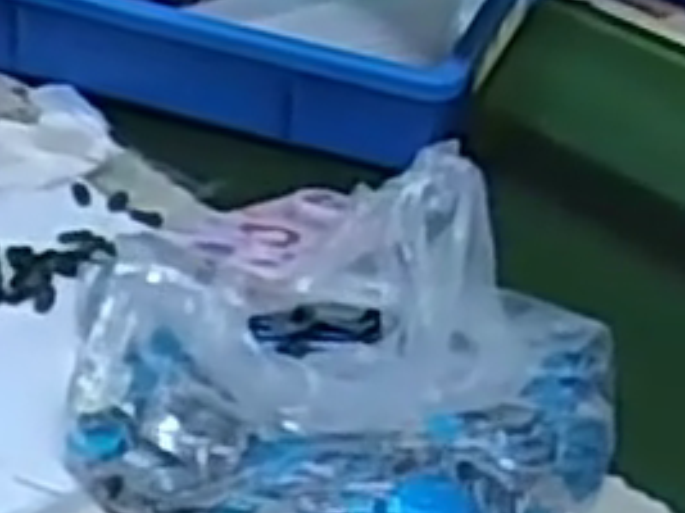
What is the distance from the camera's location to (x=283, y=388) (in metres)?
0.736

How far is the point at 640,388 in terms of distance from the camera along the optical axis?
97.5cm

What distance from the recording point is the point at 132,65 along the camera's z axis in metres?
1.074

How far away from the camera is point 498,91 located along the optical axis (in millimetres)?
1264

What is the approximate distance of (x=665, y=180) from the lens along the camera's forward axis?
1206 mm

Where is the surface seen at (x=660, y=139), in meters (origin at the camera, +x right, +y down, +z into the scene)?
(0.220, -0.081, 1.206)

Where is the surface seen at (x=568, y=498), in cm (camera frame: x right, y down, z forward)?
(9.7, 10.5, 75.8)

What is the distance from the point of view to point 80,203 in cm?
96.6

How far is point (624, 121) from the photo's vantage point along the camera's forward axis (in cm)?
122.0

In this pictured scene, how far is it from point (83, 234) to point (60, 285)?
4.9 cm

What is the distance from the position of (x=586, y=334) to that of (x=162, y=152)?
0.326 m

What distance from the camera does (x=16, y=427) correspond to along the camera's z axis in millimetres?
794

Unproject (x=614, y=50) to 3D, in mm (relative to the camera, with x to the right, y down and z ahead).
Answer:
(192, -146, 1221)

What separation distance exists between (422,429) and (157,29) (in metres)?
0.398

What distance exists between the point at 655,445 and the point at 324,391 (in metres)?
0.270

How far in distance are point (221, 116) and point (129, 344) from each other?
0.298 metres

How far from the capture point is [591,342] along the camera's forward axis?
2.677ft

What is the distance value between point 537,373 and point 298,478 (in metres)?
0.132
